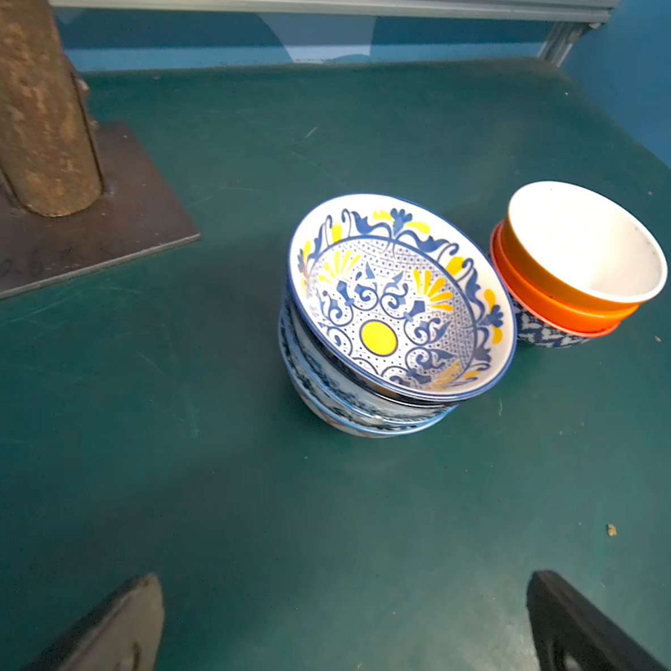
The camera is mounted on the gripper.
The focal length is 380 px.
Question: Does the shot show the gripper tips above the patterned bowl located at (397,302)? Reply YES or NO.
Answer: NO

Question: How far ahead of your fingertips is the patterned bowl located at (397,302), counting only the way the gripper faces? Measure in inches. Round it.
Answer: Roughly 6 inches

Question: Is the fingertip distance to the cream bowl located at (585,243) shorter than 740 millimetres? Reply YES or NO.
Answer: YES

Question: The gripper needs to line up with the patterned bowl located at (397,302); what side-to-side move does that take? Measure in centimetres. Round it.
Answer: 3 centimetres to the right

